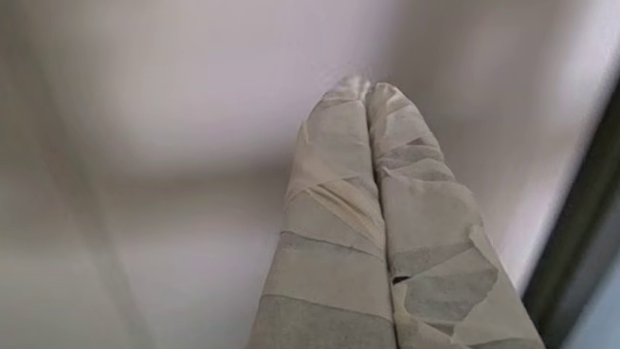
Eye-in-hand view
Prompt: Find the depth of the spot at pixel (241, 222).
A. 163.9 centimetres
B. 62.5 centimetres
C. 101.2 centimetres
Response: B

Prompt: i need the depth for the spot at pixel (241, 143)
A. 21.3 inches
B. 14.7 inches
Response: A

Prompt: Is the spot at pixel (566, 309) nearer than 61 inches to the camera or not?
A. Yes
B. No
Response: A

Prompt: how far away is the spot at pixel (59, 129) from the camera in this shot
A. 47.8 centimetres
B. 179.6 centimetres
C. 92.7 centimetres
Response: A

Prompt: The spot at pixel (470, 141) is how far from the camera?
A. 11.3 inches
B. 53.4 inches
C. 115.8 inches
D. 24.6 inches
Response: D

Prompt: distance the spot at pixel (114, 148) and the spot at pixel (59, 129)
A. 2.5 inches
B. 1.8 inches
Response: B

